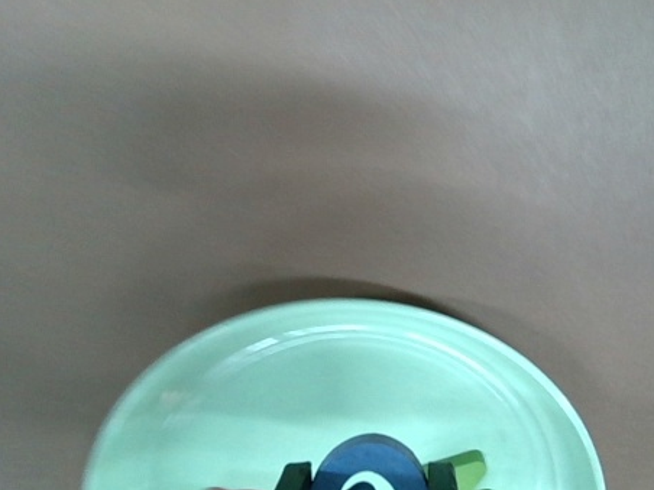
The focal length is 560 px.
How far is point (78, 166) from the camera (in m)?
0.195
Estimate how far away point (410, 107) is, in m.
0.191
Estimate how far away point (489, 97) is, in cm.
19.1
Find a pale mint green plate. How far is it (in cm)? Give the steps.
Position in the image: (268, 388)
Endpoints: (100, 433), (582, 423)
Size in the image = √((582 − 100)² + (433 − 423)²) = 482 px
Real size ≈ 17.0 cm
Depth = focal length × real size / size in the image = 560 × 17.0 / 482 = 19.8 cm
